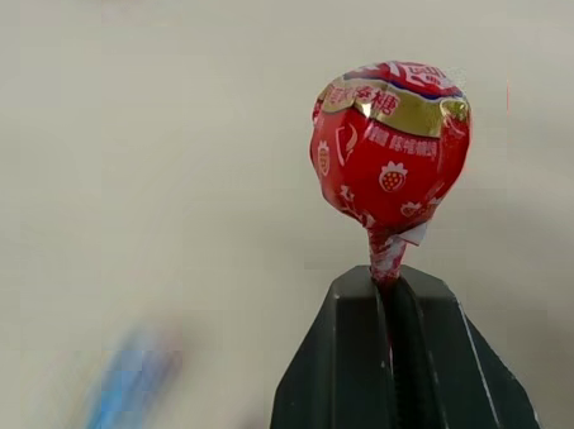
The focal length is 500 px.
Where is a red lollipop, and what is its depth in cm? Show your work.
Pixel: (388, 142)
Opposite edges: (340, 212), (432, 68)
Apparent size = √((432 - 340)² + (212 - 68)²) = 171 px
True size ≈ 2.8 cm
Depth = focal length · true size / apparent size = 500 · 2.8 / 171 = 8.2 cm
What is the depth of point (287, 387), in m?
0.066
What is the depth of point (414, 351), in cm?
7.1
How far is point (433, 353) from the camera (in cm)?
6.8
